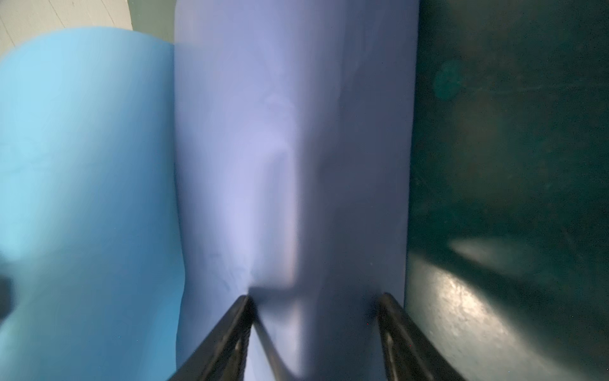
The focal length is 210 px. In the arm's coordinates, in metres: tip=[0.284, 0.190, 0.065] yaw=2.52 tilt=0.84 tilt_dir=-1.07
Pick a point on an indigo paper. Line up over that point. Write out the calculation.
Indigo paper: at (246, 132)
Spot straight below the gripper: (308, 305)
Error right in the picture ~ -0.005 m
Error up in the picture ~ 0.069 m
Picture right, in the arm's axes = (cos(yaw), sin(yaw)) = (cos(2.52), sin(2.52)) = (-0.813, 0.582)
Picture up, in the arm's axes = (-sin(yaw), cos(yaw)) = (-0.582, -0.813)
Move = error right * picture right + error up * picture up = -0.005 * (-0.813, 0.582) + 0.069 * (-0.582, -0.813) = (-0.036, -0.059) m
New position = tip + move = (0.284, 0.190) + (-0.036, -0.059) = (0.248, 0.131) m
Distance to move = sqrt((-0.036)**2 + (-0.059)**2) = 0.069 m
Lined up to begin with (within 0.02 m)? 0.069 >= 0.02, so no
